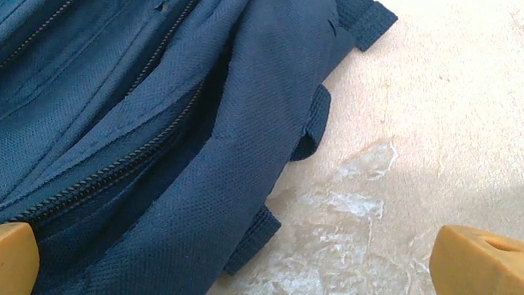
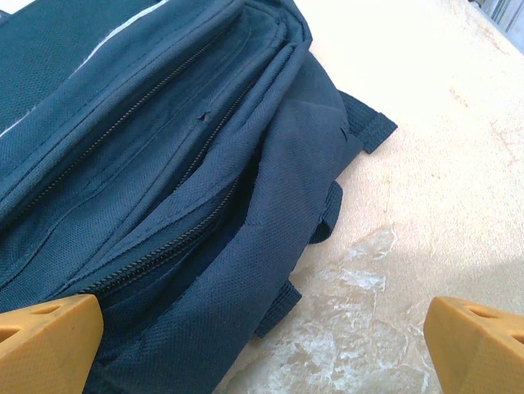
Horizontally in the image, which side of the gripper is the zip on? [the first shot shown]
left
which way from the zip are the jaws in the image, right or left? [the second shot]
right
